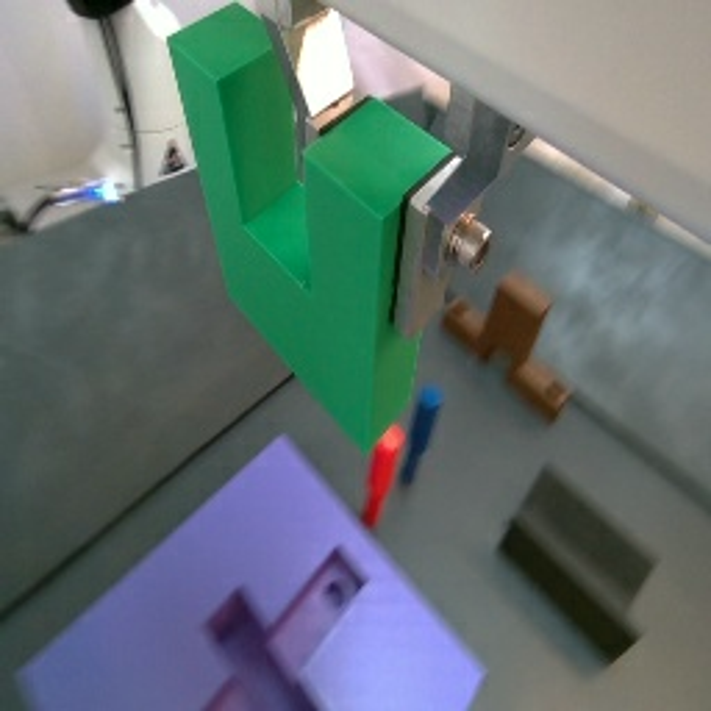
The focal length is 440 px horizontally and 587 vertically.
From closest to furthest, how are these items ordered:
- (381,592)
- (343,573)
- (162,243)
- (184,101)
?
(184,101)
(381,592)
(343,573)
(162,243)

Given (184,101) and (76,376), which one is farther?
(76,376)

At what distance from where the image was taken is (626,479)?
0.517 meters

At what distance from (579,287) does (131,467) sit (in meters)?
0.576

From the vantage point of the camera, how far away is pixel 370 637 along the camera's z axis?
0.328 meters

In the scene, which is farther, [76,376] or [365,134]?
[76,376]

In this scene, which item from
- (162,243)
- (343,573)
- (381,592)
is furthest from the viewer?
(162,243)

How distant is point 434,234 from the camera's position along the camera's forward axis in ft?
0.353

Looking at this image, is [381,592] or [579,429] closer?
[381,592]

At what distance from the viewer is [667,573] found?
0.451 m

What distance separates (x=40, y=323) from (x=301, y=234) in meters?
0.320

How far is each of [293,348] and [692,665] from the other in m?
0.459

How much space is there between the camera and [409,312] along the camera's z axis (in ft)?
0.418

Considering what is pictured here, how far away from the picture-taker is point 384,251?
116 mm

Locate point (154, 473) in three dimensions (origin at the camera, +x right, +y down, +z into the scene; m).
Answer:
(-0.191, 0.086, 0.429)

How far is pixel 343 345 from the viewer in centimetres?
15.2

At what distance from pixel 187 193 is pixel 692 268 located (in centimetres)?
61.2

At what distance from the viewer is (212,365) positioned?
0.472 metres

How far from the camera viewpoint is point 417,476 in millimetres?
483

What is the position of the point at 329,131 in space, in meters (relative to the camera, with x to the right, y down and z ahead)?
(-0.005, -0.049, 0.125)

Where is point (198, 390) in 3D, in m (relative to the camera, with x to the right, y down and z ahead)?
(-0.157, 0.025, 0.461)

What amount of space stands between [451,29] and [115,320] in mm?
414

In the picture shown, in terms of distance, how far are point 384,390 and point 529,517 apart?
1.226 ft
